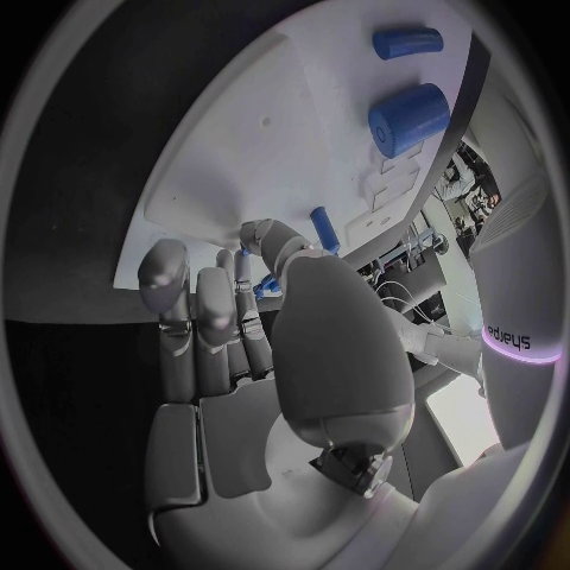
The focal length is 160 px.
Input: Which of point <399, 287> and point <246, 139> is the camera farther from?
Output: point <399, 287>
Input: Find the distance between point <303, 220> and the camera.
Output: roughly 6.1 inches
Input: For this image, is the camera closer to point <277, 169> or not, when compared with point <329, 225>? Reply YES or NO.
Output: YES
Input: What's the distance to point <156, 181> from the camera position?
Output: roughly 2.6 inches
